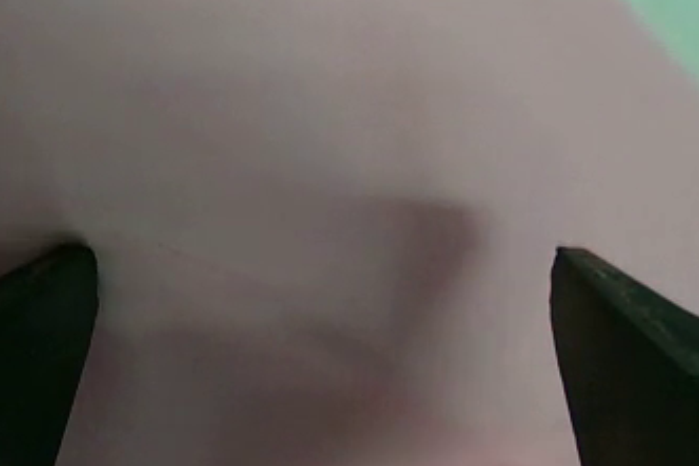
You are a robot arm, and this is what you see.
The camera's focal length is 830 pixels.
> Should the end effector go left or right so it's aligned with the cloth at (x=214, y=79)?
left
> How far does the arm still need to advance before the fingertips are even with the cloth at (x=214, y=79)?
about 0.9 inches
